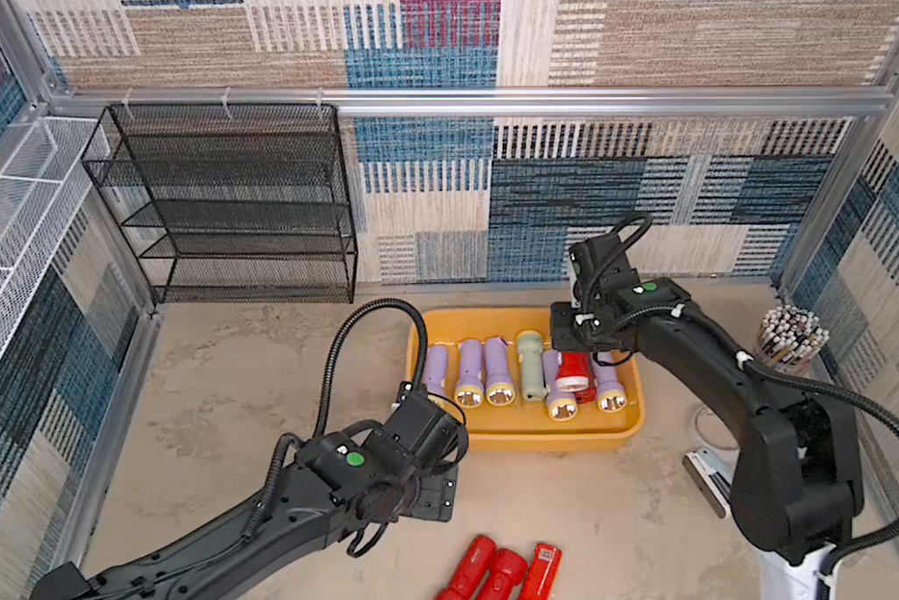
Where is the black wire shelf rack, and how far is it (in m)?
(221, 202), 1.116 m
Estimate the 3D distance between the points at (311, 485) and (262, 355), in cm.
63.7
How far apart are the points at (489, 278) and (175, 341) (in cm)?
57.6
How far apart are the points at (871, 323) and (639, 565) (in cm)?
53.5
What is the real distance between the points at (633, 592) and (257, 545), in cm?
57.0
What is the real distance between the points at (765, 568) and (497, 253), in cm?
73.8
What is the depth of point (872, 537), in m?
0.53
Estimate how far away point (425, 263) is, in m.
1.23
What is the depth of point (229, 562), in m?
0.48
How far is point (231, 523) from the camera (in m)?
0.50
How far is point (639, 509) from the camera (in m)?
0.95
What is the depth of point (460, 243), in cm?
119.5
